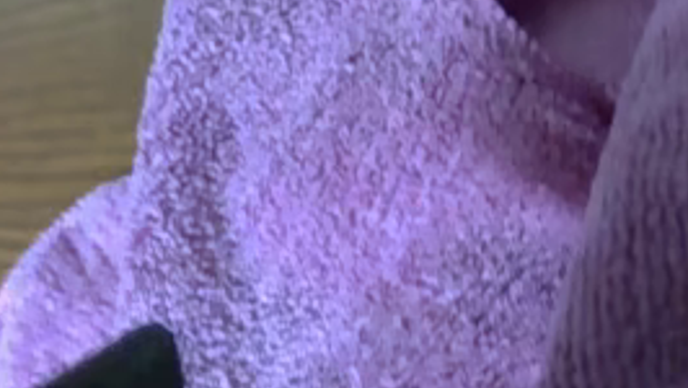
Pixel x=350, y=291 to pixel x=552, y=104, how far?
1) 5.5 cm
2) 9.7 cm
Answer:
1
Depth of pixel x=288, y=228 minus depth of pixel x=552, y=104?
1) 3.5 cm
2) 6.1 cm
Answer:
1
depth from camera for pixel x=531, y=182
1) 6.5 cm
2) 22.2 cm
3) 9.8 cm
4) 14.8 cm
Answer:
4
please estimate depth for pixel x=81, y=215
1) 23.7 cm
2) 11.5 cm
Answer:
1
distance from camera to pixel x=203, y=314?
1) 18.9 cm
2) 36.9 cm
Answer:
1
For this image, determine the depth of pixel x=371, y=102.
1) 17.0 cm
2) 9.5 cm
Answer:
1
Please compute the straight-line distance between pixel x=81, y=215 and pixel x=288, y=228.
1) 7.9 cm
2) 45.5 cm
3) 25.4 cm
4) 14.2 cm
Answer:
1
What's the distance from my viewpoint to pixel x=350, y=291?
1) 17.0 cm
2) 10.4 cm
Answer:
1
